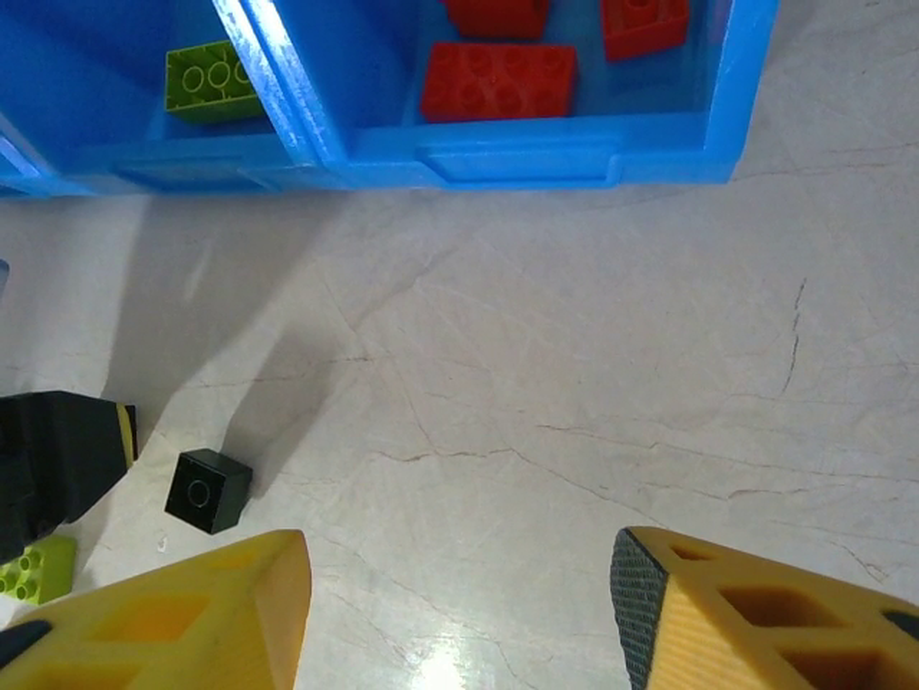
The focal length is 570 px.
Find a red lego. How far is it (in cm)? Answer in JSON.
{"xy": [477, 79], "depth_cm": 24.3}
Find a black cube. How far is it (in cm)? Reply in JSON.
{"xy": [208, 492], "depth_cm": 27.6}
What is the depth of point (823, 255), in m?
0.219
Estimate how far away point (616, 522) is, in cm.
23.8
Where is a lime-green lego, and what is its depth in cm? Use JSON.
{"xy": [208, 86], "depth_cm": 28.5}
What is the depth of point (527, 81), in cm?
23.7
